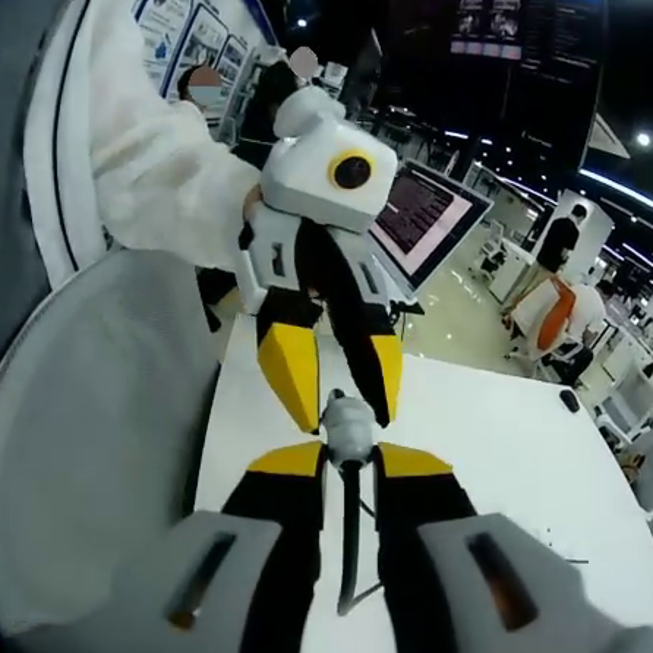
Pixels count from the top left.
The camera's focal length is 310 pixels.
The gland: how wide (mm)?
22 mm

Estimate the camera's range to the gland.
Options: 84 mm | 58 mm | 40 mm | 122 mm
122 mm

